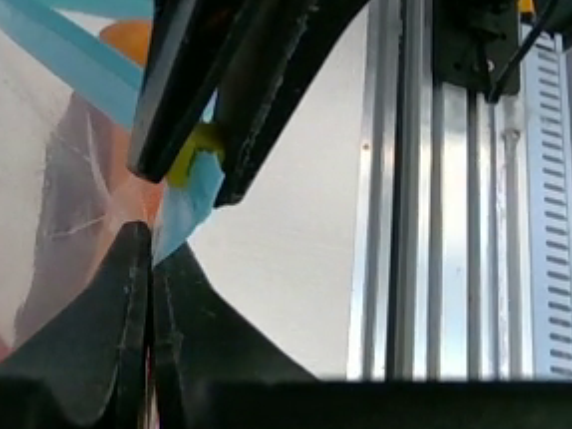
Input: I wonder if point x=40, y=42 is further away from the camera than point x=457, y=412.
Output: Yes.
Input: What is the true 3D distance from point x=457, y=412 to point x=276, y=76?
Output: Straight line: 3.3 inches.
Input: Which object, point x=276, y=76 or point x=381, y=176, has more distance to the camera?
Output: That's point x=381, y=176.
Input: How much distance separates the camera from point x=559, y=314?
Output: I'd say 22.5 inches.
